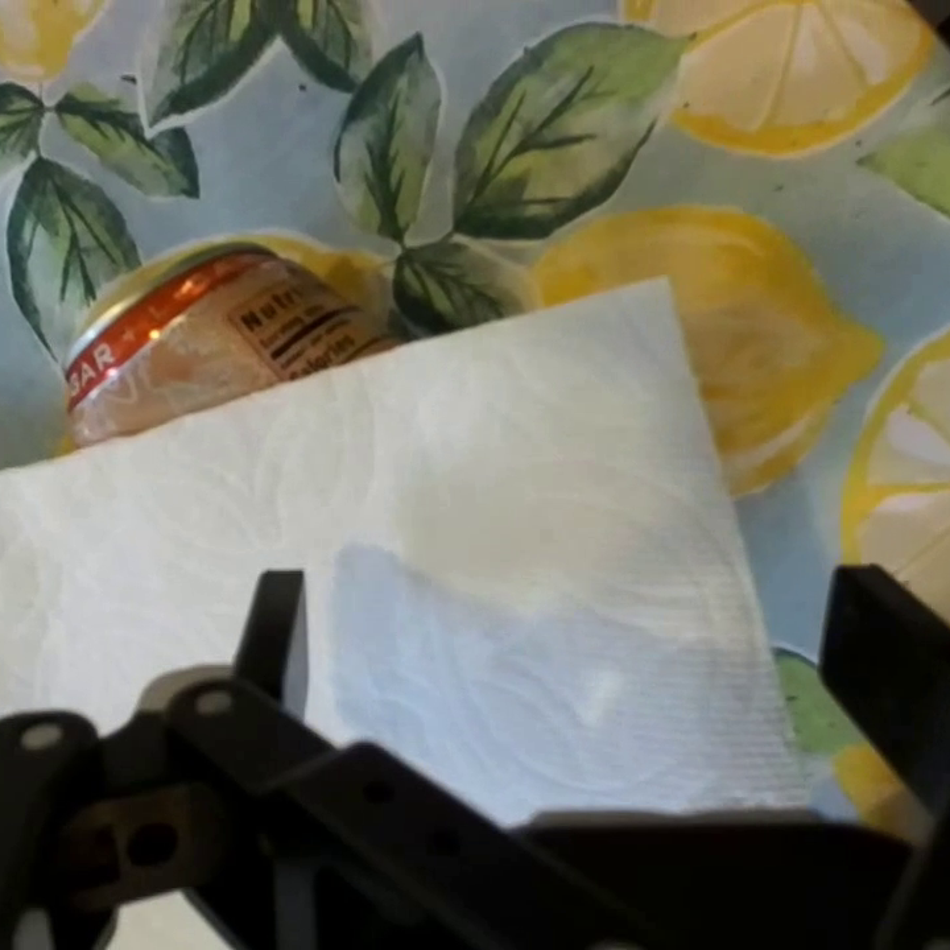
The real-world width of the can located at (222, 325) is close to 2.8 cm.
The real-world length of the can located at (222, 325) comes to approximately 5.4 cm.
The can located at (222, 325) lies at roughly 17.8 cm from the camera.
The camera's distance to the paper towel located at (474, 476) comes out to 16.2 cm.
